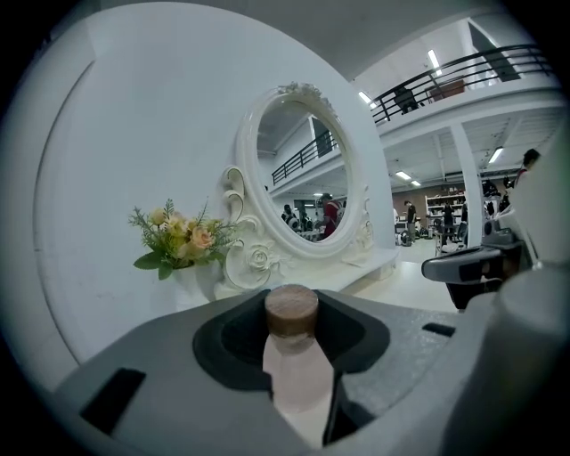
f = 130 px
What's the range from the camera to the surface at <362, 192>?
Roughly 55.5 cm.
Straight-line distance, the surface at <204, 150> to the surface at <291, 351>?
Roughly 42.6 cm.
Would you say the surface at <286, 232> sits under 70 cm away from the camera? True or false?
True.
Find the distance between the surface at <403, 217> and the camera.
Roughly 381.7 cm.
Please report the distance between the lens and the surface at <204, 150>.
Roughly 29.5 cm.
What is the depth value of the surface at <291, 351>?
Roughly 8.5 cm.
